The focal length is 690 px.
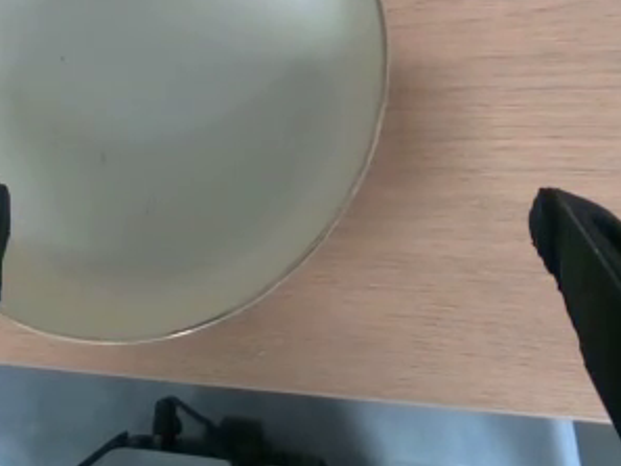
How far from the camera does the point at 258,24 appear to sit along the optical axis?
0.675 ft

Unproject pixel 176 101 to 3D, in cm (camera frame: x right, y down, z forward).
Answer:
(-4.1, -4.0, 20.4)

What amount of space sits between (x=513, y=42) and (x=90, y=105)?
12.5 cm

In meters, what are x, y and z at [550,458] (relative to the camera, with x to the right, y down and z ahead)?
(0.292, 0.277, 0.888)

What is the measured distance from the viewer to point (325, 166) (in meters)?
0.195

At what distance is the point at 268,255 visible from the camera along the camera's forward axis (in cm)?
19.3

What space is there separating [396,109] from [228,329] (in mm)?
78

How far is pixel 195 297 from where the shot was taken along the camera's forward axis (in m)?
0.191

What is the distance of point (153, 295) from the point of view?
0.630 ft

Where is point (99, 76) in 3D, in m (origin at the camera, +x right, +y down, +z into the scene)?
(-0.066, -0.049, 0.207)

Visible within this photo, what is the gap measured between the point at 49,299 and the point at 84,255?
1.7cm

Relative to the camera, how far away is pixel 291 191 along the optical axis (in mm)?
196

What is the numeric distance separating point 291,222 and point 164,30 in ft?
0.241

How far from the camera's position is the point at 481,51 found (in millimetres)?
199

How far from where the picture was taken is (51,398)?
0.987 m

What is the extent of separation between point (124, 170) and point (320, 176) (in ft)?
0.193

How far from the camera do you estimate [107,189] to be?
0.659 feet

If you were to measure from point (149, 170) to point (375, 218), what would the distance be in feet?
0.222
